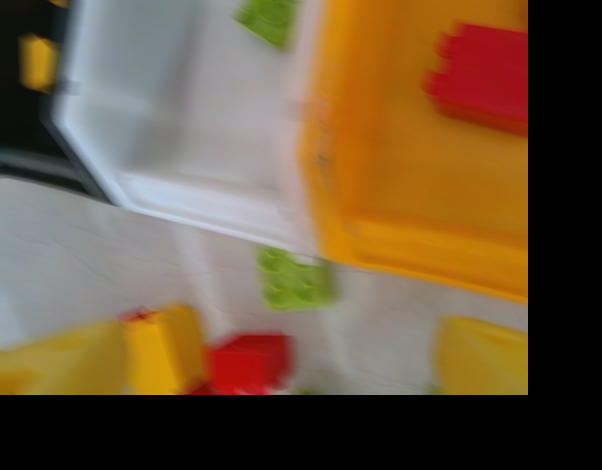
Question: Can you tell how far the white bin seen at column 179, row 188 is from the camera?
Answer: The white bin seen at column 179, row 188 sits about 20.9 cm away.

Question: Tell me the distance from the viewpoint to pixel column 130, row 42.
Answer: Around 21.3 cm.

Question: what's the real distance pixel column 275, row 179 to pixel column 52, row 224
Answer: Best guess: 17.9 cm.

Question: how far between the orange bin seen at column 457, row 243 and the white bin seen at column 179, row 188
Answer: My estimate is 12.4 cm.

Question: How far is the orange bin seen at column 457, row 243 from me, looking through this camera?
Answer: Maybe 15.4 cm.

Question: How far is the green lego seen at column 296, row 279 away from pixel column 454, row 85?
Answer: approx 11.1 cm

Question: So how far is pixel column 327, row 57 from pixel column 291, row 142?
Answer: Roughly 3.0 cm.

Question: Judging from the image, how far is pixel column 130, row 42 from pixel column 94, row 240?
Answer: Roughly 14.2 cm in a straight line.

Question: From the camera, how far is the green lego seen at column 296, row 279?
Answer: About 20.9 cm from the camera.

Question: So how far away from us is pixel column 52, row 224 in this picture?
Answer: Depth: 31.2 cm.

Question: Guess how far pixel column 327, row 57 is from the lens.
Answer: It's 14.0 cm away.

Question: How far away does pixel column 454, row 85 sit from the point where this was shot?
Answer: 16.3 cm or so.

